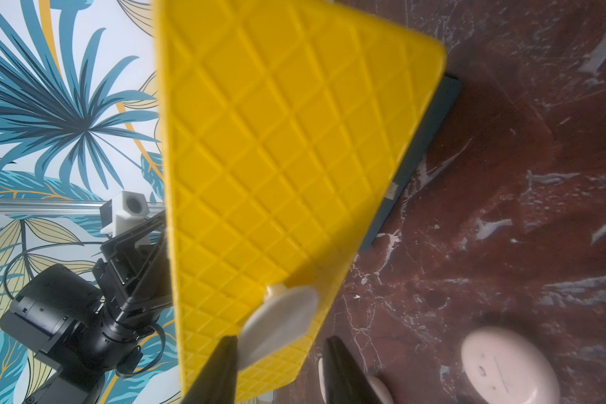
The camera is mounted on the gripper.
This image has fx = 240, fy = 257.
- shift to point the fingers at the yellow top drawer @ (276, 148): 0.1 cm left / 7.3 cm up
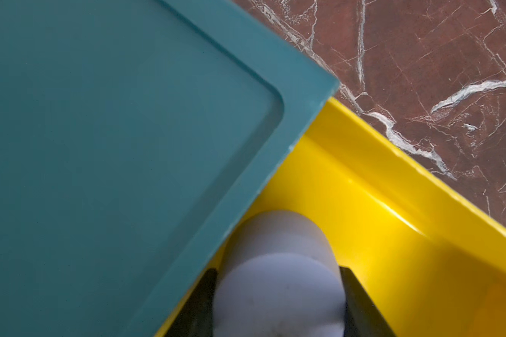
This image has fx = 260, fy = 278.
- shift to point the fingers at the chest @ (69, 102): 6.0 cm left / 6.2 cm up
